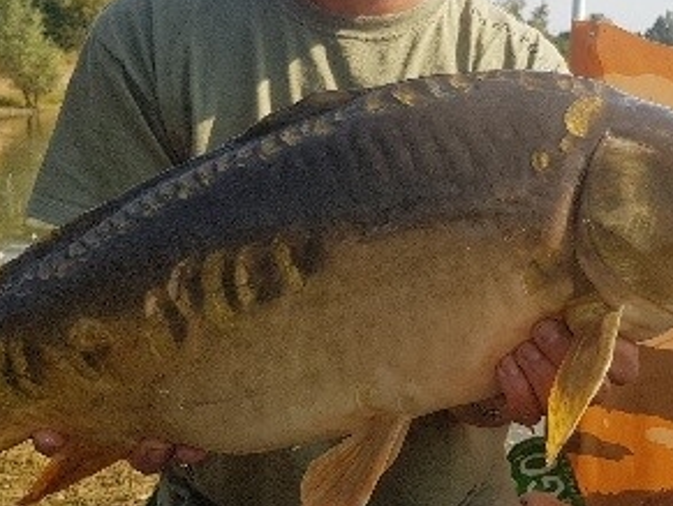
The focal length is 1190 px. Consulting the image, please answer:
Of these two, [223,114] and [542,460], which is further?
[542,460]

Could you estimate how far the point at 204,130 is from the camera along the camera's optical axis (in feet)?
7.68

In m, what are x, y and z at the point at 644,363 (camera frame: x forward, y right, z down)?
(2.94, 0.77, 0.28)

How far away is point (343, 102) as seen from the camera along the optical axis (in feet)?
5.84

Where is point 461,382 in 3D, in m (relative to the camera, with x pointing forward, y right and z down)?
(1.73, 0.18, 0.19)

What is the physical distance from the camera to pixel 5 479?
394cm

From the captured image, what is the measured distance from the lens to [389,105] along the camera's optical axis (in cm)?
174

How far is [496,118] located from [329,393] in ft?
1.53

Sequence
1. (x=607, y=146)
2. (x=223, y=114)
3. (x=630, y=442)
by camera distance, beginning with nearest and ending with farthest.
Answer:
(x=607, y=146) → (x=223, y=114) → (x=630, y=442)

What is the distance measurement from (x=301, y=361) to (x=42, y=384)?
15.7 inches

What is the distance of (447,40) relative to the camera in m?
2.43

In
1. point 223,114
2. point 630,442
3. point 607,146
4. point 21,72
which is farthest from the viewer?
point 21,72

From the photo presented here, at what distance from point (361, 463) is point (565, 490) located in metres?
1.63

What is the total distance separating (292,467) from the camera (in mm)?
2270

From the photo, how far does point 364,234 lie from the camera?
1.70m

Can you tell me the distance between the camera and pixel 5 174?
21.4 m

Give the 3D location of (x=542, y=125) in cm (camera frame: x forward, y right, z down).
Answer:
(165, 29, -18)

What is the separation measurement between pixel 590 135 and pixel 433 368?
0.40m

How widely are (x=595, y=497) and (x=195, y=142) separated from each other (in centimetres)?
149

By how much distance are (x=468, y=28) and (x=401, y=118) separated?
82 cm

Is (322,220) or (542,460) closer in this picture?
(322,220)

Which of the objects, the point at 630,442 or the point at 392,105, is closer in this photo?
the point at 392,105

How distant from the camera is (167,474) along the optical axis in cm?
238
